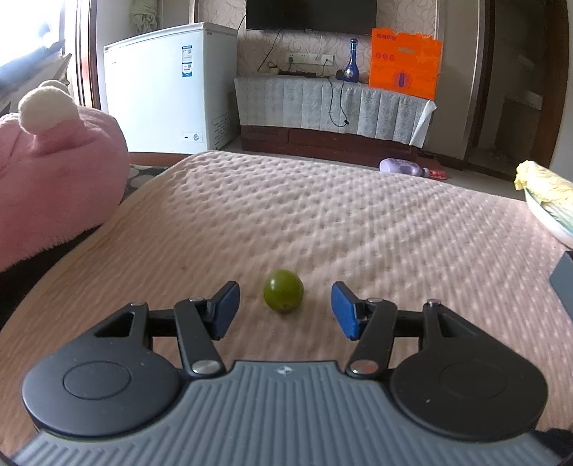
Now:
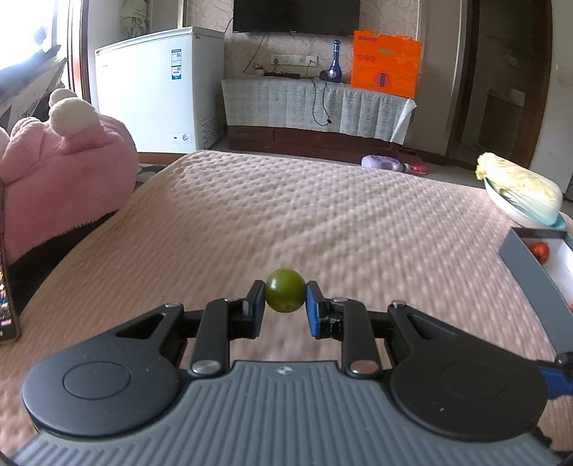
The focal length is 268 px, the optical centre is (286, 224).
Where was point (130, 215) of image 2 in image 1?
[117, 230]
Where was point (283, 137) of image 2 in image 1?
[298, 138]
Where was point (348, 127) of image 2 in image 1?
[366, 128]
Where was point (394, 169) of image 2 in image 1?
[413, 173]
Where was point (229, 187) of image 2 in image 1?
[239, 196]
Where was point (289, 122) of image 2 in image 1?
[305, 122]
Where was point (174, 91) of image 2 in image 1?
[184, 89]
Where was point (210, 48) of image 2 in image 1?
[223, 45]
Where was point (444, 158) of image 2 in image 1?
[462, 162]
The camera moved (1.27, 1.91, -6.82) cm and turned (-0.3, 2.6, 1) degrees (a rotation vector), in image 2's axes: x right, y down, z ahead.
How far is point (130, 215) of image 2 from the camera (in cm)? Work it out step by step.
In image 1: (117, 230)
Lens distortion: too large to triangulate
Depth by eye ≈ 29.0 cm
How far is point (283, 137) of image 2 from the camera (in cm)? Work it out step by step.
In image 1: (298, 138)
Lens distortion: small
With the camera's turn undone = (298, 138) rotated by (0.3, -2.6, -1) degrees = (284, 136)
Shift in x = 284 − 283 = 1 px, too small to triangulate
Depth by eye ≈ 168.6 cm
